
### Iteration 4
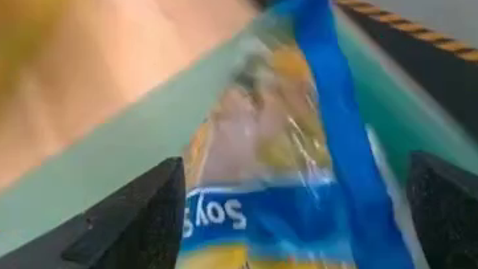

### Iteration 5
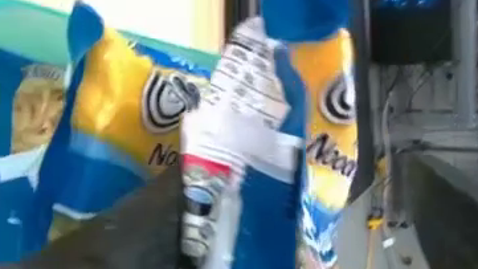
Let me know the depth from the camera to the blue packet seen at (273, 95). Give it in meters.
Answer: ~0.098 m
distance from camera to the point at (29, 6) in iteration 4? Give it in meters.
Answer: ~0.282 m
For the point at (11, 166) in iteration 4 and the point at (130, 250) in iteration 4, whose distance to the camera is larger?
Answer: the point at (11, 166) in iteration 4
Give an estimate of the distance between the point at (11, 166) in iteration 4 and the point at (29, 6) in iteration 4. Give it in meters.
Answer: ~0.105 m
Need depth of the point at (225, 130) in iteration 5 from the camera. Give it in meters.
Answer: ~0.097 m
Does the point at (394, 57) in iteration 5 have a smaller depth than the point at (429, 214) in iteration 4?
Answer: no
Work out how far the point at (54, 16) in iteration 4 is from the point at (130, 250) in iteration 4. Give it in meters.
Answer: ~0.280 m
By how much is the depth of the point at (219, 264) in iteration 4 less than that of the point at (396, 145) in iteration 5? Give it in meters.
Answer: 2.553 m
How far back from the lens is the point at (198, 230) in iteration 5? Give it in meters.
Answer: ~0.096 m
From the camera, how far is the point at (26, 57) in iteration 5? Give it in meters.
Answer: ~0.161 m
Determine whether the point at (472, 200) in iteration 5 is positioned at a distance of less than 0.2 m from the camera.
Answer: yes
